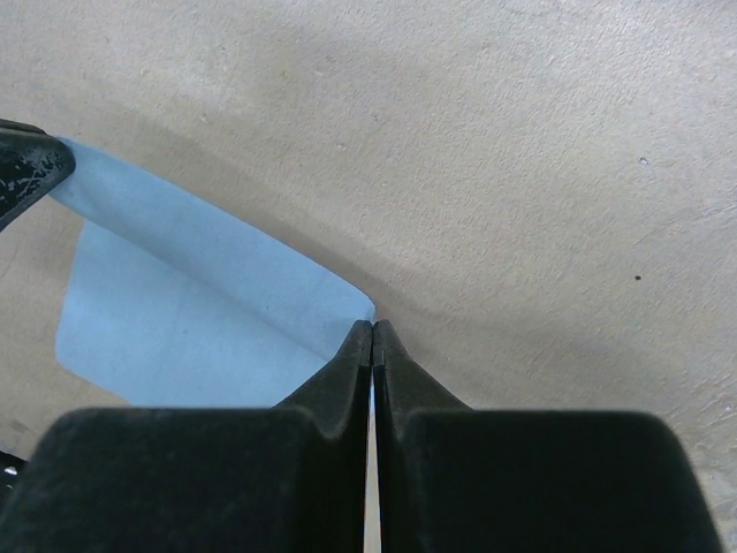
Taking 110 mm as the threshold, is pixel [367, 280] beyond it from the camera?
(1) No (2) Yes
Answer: (2)
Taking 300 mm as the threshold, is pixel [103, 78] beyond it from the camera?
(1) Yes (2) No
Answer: (2)
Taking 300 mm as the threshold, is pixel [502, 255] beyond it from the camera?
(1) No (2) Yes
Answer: (1)
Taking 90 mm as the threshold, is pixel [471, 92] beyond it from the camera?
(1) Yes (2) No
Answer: (1)
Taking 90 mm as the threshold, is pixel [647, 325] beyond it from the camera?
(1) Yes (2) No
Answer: (1)
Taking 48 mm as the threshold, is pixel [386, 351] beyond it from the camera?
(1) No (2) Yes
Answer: (2)
